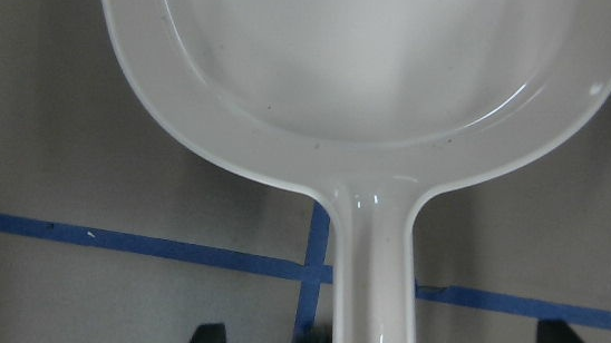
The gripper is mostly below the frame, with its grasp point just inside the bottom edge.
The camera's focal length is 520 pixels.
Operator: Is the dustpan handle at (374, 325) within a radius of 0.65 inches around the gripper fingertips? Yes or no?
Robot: No.
